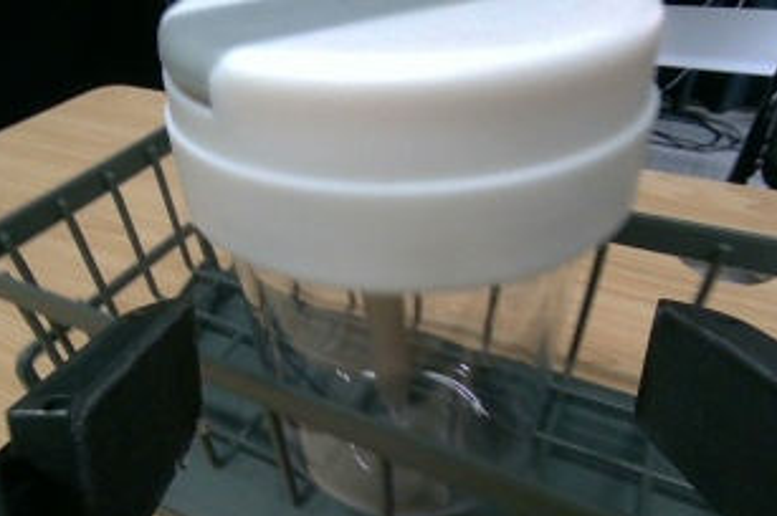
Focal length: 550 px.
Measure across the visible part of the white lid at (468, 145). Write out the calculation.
True span ≈ 6.9 cm
Edges: (173, 145), (641, 145)
Span in the image = 641 - 173 = 468 px
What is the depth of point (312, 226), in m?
0.073
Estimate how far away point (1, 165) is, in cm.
41.7
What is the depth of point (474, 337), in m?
0.097
